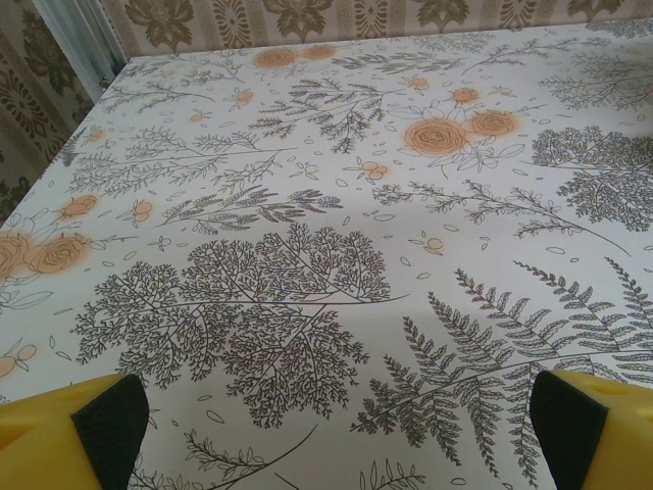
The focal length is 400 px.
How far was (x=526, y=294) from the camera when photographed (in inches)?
7.20

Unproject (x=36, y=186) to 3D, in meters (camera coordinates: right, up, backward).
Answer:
(-0.203, 0.041, -0.271)

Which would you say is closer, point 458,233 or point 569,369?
point 569,369

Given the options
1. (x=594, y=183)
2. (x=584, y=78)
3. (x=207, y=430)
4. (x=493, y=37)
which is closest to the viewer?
(x=207, y=430)

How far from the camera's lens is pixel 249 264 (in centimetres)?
21.0

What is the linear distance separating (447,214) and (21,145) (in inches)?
14.22

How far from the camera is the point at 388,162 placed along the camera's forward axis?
252 millimetres

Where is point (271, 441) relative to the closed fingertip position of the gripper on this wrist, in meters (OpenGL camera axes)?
(-0.024, -0.041, -0.059)

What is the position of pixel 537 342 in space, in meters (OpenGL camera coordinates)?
(0.088, -0.041, -0.168)

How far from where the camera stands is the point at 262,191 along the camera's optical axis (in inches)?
9.68

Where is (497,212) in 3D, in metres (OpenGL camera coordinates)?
(0.091, 0.018, -0.216)

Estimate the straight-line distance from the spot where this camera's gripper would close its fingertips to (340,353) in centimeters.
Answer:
8.1

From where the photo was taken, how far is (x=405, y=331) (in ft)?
0.582

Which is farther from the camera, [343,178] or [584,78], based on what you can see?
[584,78]

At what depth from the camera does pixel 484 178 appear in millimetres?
235

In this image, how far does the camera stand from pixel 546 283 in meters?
0.186

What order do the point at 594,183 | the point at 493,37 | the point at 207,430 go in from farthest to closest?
the point at 493,37
the point at 594,183
the point at 207,430

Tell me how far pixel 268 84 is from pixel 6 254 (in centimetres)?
22.2

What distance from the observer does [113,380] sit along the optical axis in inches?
3.33

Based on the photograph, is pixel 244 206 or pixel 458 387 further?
pixel 244 206

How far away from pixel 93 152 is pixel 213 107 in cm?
9.5

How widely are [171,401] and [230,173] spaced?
147 mm

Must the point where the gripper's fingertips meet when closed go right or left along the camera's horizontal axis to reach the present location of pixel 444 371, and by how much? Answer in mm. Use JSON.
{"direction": "right", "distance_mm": 46}

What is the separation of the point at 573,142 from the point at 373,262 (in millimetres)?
157

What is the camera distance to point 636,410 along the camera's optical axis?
0.225 feet

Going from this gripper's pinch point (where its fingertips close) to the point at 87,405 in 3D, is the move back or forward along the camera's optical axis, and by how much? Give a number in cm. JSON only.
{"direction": "back", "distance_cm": 2.0}

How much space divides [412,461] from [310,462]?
3.8cm
